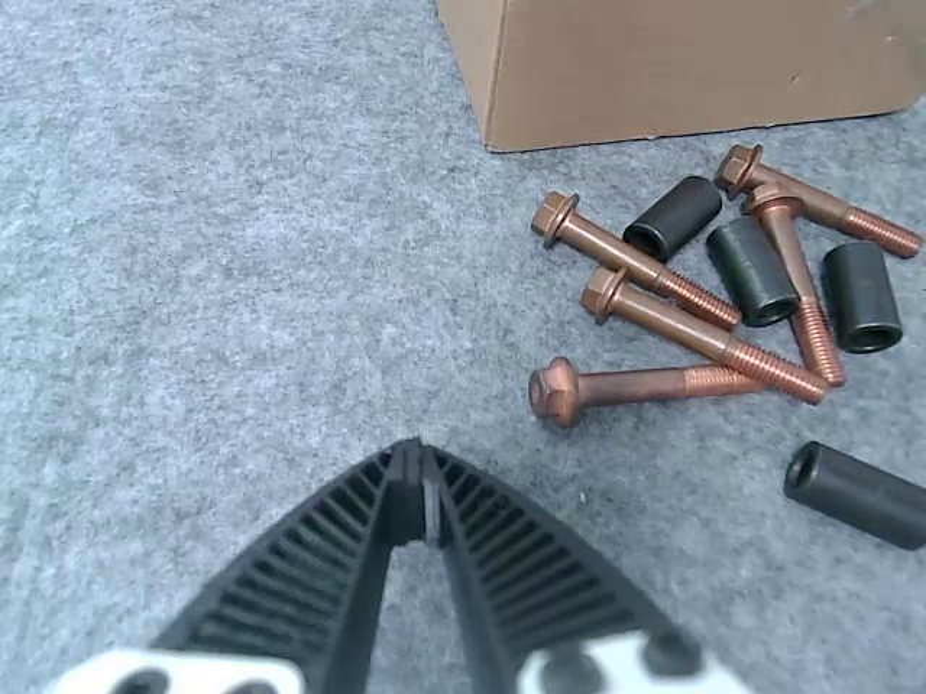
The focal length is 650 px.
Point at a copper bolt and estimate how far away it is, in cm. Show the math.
Pixel: (741, 172)
Edge pixels: (722, 164), (900, 225)
Span in pixels = √((900 − 722)² + (225 − 164)²) = 188 px
True span ≈ 6.7 cm
Depth = focal length × true span / span in pixels = 650 × 6.7 / 188 = 23.2 cm
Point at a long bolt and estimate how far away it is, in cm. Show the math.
Pixel: (609, 295)
Edge pixels: (587, 287), (803, 369)
Span in pixels = √((803 − 587)² + (369 − 287)²) = 231 px
True span ≈ 6.8 cm
Depth = focal length × true span / span in pixels = 650 × 6.8 / 231 = 19.1 cm
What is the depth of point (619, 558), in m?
0.177
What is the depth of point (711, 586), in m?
0.175
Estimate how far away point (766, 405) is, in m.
0.204
